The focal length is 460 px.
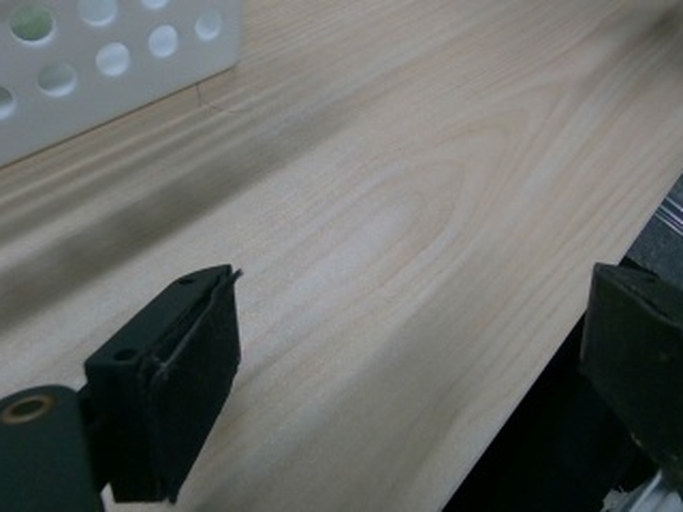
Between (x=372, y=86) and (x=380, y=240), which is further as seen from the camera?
(x=372, y=86)

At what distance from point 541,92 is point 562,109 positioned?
0.012m

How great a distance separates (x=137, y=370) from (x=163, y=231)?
0.074 m

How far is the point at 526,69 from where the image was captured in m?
0.196

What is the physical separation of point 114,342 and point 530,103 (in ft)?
0.582

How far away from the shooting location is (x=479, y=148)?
0.547 ft

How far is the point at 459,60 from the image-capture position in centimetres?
19.0

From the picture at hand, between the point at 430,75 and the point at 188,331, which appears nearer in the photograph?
the point at 188,331

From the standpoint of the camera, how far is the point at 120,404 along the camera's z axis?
0.208 feet

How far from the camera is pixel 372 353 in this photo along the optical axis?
0.400 feet

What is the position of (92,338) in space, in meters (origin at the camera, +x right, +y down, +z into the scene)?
(-0.058, 0.019, 0.113)

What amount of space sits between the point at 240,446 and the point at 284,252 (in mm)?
52

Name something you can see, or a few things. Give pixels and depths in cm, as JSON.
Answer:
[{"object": "basket", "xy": [60, 73], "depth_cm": 12.1}]

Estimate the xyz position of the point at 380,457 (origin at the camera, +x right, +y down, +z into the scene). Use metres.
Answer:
(0.010, 0.048, 0.109)

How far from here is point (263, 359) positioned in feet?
0.382

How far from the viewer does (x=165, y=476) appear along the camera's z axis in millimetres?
67

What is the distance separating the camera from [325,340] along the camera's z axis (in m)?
0.122

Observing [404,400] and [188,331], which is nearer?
[188,331]
